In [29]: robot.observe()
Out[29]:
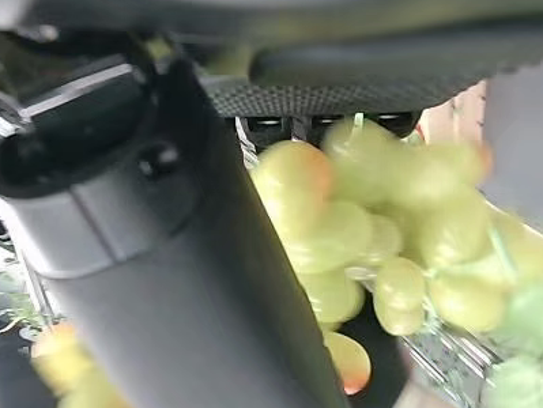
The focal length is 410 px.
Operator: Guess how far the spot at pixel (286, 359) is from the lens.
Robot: approximately 7 centimeters
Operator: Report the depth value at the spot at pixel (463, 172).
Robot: approximately 13 centimeters
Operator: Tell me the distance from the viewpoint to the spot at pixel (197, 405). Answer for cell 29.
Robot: approximately 7 centimeters
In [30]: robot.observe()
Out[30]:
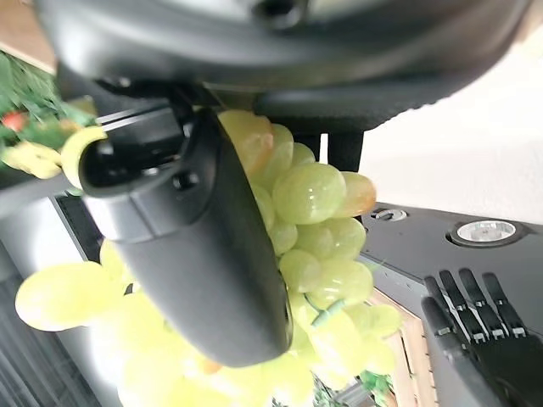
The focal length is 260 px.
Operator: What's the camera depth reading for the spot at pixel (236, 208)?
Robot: approximately 6 centimeters
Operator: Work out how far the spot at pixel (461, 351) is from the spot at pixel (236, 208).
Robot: approximately 34 centimeters
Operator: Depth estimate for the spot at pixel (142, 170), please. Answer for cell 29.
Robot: approximately 5 centimeters
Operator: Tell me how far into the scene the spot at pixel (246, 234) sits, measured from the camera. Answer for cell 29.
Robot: approximately 6 centimeters
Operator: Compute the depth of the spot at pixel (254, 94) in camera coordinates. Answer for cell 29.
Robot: approximately 8 centimeters
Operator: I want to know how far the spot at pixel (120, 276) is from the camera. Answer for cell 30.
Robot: approximately 9 centimeters
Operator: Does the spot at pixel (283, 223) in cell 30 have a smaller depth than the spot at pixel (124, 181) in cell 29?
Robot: no
